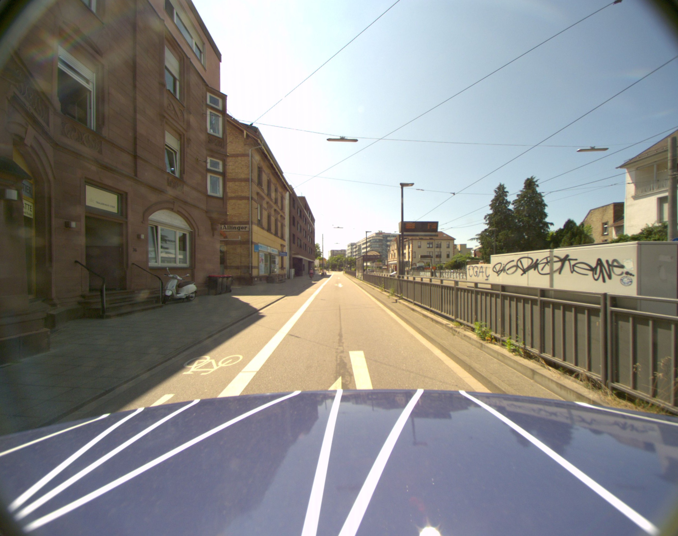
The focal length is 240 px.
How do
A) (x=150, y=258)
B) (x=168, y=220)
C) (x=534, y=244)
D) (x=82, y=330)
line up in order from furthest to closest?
1. (x=534, y=244)
2. (x=168, y=220)
3. (x=150, y=258)
4. (x=82, y=330)

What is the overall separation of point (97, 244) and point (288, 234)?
2753 centimetres

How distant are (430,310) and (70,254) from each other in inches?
385

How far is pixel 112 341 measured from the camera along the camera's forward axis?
5.16 meters

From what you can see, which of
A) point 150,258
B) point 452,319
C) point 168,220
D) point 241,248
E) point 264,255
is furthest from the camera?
point 264,255

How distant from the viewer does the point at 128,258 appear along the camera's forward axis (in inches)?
321

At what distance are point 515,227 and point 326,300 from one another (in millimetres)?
42215

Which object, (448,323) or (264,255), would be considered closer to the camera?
(448,323)

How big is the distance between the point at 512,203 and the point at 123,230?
50.0m

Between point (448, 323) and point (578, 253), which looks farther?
point (578, 253)

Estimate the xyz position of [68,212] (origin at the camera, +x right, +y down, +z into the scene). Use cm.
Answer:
(-721, -154, 633)

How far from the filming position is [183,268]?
1144 centimetres

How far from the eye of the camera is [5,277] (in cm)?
370

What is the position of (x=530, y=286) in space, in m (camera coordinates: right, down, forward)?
(2.50, 0.21, 3.13)

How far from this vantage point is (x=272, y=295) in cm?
1475

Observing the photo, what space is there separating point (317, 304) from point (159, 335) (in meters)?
6.23

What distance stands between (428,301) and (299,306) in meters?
5.91

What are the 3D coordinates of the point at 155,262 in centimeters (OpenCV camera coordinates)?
(-758, -34, 976)

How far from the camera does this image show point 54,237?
6.00 metres

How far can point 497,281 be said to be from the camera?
3768 millimetres

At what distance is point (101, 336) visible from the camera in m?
5.53

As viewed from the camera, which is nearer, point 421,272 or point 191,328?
point 191,328

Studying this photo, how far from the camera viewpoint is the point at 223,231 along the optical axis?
20061 millimetres
